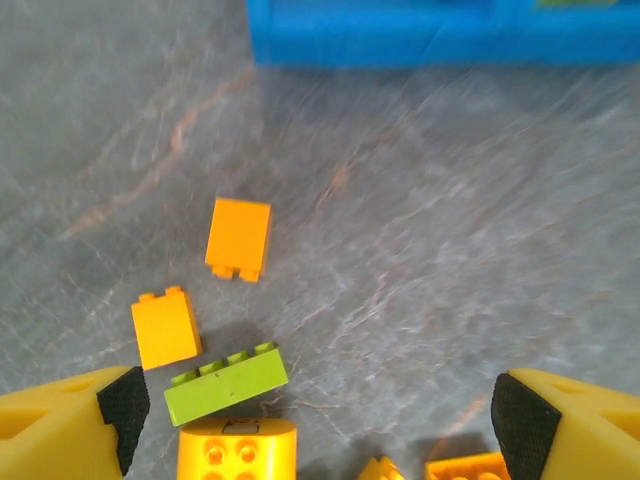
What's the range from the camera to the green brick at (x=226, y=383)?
roughly 0.207 m
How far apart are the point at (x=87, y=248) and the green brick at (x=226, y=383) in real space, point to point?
roughly 0.128 m
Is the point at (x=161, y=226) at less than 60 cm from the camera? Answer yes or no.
yes
